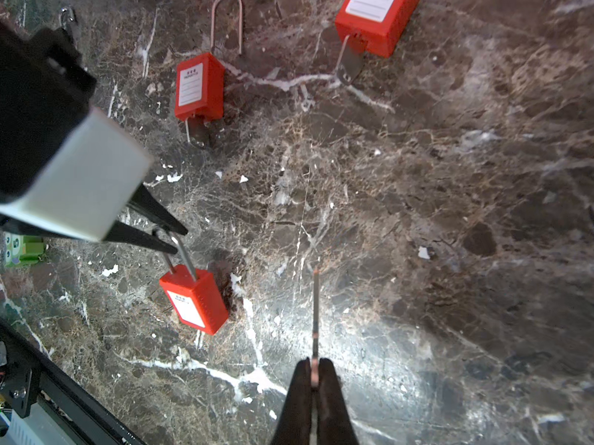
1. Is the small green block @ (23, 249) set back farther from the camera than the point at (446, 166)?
Yes.
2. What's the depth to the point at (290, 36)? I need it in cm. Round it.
20 cm.
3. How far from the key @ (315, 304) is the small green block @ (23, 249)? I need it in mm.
423 mm.
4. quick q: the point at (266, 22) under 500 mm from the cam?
Yes.
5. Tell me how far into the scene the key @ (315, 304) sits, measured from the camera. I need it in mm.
168 mm.
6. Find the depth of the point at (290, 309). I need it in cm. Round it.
19 cm.
